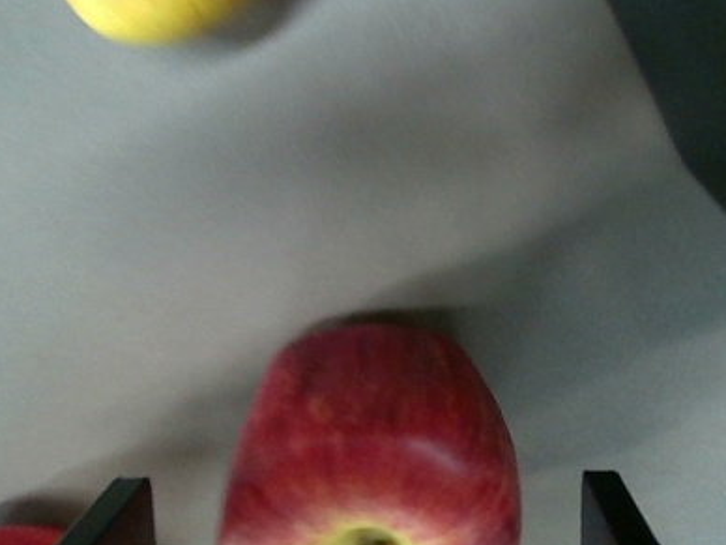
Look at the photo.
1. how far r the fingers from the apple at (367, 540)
19 millimeters
